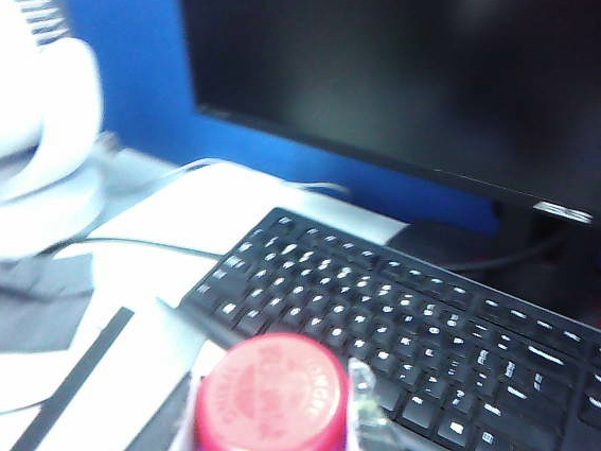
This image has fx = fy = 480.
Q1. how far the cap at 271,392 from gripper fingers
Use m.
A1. 0.010 metres

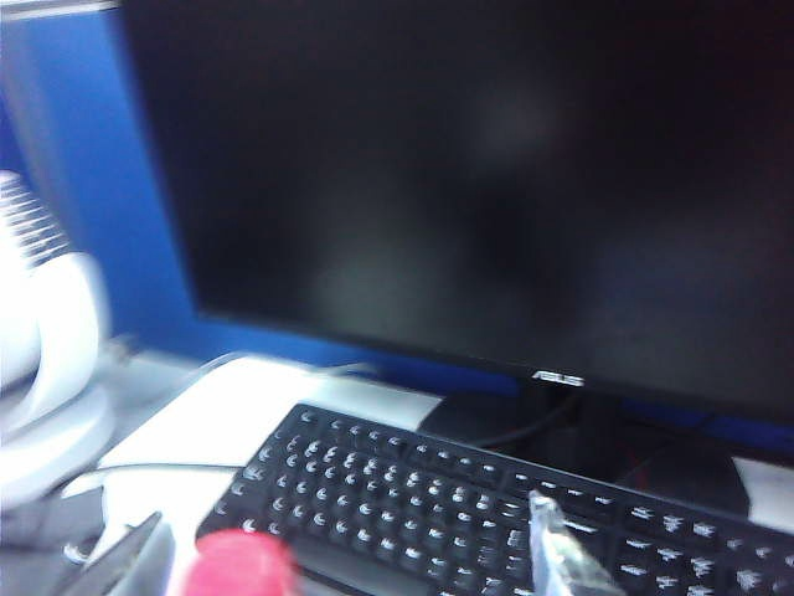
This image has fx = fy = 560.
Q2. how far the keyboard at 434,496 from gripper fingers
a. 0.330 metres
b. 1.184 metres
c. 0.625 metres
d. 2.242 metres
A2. a

